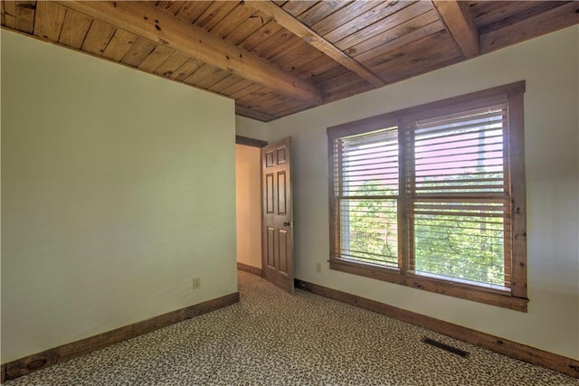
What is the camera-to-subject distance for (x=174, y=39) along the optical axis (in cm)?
208

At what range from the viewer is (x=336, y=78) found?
10.5ft

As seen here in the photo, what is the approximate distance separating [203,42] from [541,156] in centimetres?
284

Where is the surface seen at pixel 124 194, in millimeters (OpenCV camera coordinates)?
(-1538, 17, 2508)

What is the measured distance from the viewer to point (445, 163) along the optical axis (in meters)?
2.53

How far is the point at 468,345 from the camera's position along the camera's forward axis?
2338 millimetres

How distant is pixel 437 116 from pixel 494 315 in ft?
5.99

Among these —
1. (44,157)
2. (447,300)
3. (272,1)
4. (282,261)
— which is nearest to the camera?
(272,1)

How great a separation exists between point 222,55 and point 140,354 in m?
2.64

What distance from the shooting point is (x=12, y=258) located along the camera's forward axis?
6.46 ft

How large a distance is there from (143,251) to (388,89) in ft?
10.1

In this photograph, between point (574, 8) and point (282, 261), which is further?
point (282, 261)

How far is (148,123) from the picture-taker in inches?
106

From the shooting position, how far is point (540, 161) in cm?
208

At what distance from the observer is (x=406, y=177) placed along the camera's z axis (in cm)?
280

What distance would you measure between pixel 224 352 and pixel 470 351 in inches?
81.1

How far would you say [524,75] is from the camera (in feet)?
7.08

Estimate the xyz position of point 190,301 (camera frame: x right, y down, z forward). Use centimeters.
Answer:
(-108, 119, 294)

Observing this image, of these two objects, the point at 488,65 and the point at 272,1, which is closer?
the point at 272,1

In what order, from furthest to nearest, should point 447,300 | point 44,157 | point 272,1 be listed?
point 447,300
point 44,157
point 272,1

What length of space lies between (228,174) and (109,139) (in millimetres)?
1274

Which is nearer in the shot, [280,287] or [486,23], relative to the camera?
[486,23]

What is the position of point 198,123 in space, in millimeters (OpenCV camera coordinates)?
(-1045, -801, 3094)
